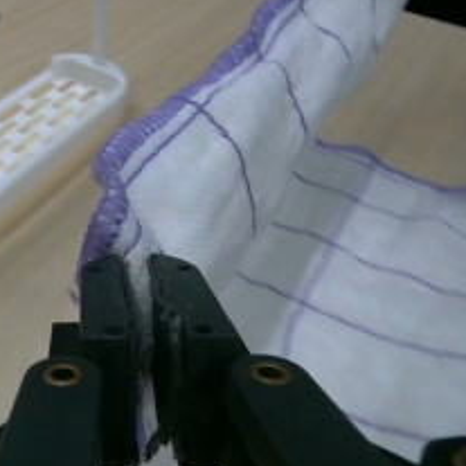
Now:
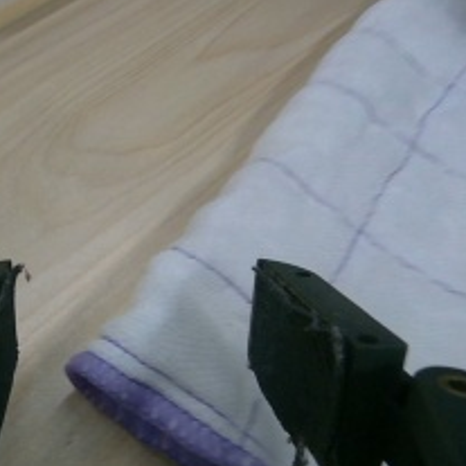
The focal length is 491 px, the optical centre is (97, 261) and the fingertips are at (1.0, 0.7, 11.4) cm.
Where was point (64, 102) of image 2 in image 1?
[53, 287]
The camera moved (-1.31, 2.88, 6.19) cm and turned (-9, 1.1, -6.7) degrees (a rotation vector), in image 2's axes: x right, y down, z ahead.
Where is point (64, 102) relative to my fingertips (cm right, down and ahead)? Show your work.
Same point in image 1: (53, 287)
Lens distortion: small
Corrected for the turn = (53, 287) rotated by (9, -1.1, 6.7) degrees = (45, 204)
Parallax in y = 204 - 102 = 102 px
Pixels from centre = 204 - 261 = -57 px
Depth = (focal length * move down - pixels from centre * move ahead) / parallax = (491 * 2.88 - (-57) * 6.19) / 102 = (1414.08 - (-352.83)) / 102 = 1766.91 / 102 = 17.3 cm
Right of the camera = (x - centre x) * depth / focal length = (64 - 97) * 17.3 / 491 = -1.2 cm
Down from the camera = (y - centre y) * depth / focal length = (102 - 261) * 17.3 / 491 = -5.6 cm
From the fingertips = (right, down, depth) - fingertips = (-1.2, -5.6, 17.3) - (1.0, 0.7, 11.4) = (-2.2, -6.3, 5.9) cm
Between the fingers? no
